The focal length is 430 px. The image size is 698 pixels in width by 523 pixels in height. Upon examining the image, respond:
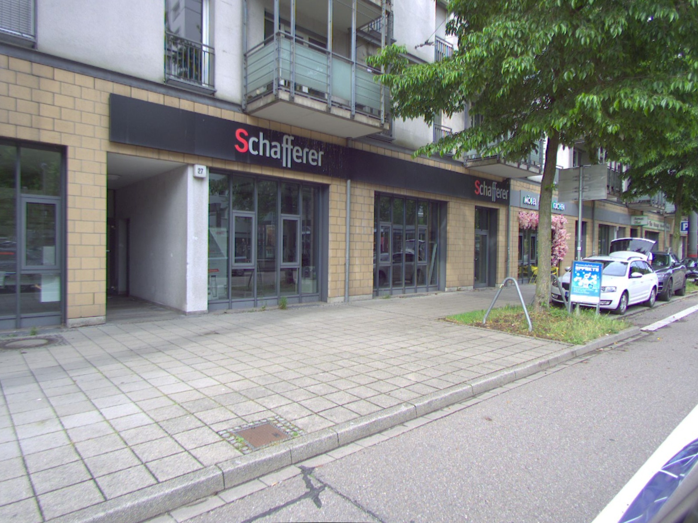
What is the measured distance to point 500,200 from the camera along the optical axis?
55.1 ft

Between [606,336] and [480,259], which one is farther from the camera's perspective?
[480,259]

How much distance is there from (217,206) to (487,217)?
36.9 ft

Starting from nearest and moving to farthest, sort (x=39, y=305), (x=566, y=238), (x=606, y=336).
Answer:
1. (x=606, y=336)
2. (x=39, y=305)
3. (x=566, y=238)

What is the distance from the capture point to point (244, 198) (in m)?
16.9

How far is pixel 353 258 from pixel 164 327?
5.53 m

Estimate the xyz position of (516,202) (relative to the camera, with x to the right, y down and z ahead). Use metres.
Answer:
(6.75, -2.29, 17.87)

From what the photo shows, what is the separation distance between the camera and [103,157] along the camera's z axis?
735cm

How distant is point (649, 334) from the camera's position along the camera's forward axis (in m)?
8.93

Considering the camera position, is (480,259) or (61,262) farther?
(480,259)

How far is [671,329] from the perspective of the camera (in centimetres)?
954

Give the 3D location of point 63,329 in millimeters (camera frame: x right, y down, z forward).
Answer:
(-4740, 1087, 6939)

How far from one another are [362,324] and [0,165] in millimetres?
8284

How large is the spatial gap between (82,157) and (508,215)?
587 inches

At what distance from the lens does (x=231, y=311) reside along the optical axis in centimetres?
912

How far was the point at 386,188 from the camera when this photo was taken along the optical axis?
12.4 m

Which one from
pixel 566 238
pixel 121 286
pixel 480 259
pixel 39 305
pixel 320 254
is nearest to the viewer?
pixel 39 305

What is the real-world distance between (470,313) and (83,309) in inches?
302

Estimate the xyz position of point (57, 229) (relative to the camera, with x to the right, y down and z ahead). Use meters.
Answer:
(-5.04, -0.53, 7.23)

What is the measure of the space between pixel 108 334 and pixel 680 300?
17339 millimetres

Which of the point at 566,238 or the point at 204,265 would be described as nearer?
the point at 204,265

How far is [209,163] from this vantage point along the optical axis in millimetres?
8727

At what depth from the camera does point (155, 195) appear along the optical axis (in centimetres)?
985
